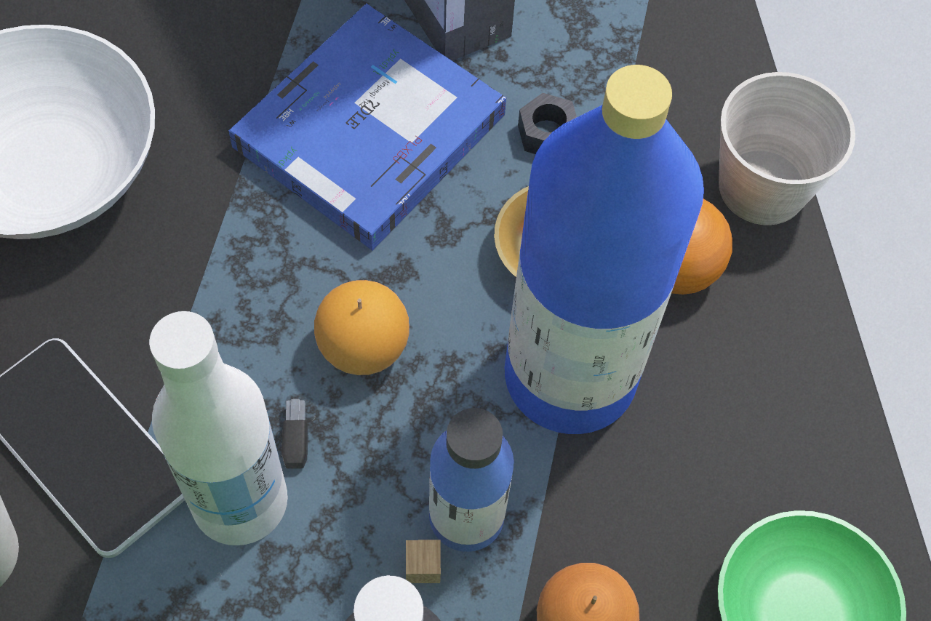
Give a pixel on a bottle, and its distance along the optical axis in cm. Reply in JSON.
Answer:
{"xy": [215, 434], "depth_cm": 70.0}

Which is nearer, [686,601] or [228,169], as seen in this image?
[686,601]

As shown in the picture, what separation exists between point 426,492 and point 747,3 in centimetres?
46.0

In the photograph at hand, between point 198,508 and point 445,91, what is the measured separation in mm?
353

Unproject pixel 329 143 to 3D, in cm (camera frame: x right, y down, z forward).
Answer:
(-9.4, -11.5, 94.5)

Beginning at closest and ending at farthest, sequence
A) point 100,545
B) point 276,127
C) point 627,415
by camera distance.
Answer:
point 100,545 < point 627,415 < point 276,127

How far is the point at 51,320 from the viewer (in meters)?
0.904

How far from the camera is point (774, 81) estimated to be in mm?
923

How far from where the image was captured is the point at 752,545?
832 millimetres

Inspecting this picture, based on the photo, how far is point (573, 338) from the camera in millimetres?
756

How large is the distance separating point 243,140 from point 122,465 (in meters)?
0.241

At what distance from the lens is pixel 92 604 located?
2.689ft

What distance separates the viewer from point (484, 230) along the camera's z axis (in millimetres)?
944

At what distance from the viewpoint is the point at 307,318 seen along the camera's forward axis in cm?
91.0

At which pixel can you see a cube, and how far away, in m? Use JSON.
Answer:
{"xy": [422, 561], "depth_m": 0.816}

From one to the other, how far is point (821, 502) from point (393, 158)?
1.194 feet

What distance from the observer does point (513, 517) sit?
0.852 metres

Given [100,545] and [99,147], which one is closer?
[100,545]

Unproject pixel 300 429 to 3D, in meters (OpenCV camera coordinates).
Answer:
(-0.104, 0.075, 0.859)
